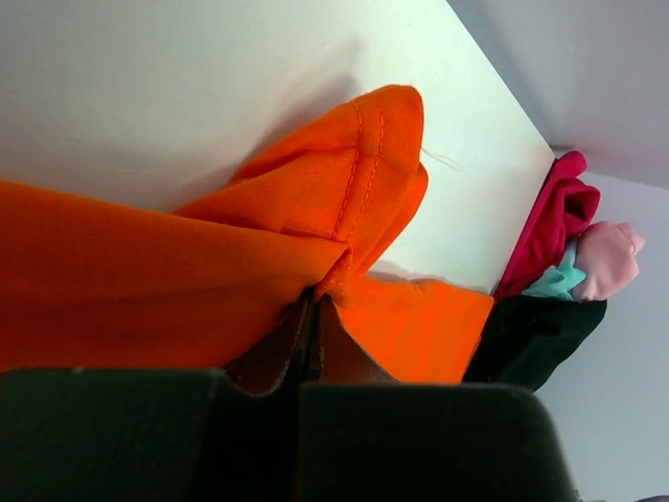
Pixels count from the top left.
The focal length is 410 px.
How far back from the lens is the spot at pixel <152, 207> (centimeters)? 9.5 centimeters.
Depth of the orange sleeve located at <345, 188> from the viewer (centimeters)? 13.1 centimeters.
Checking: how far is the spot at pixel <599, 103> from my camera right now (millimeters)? 283 millimeters.
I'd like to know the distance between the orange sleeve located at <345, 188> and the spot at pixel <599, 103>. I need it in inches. 9.9 inches.
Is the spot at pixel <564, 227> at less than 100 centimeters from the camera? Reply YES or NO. YES.
